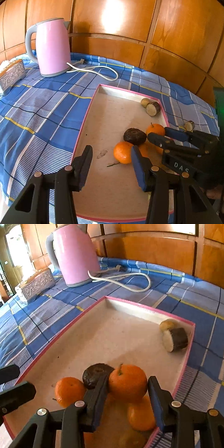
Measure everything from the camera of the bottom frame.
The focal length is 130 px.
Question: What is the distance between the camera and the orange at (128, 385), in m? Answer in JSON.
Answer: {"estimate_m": 0.103}

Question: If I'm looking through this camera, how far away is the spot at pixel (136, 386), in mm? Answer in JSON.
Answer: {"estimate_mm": 104}

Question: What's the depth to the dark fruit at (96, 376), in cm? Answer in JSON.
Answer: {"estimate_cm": 14.2}

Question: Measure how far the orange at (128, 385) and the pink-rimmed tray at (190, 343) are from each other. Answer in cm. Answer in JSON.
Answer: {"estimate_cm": 10.9}

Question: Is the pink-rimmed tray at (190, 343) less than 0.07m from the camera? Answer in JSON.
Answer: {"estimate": false}

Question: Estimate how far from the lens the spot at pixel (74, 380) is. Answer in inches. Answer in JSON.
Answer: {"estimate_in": 5.6}

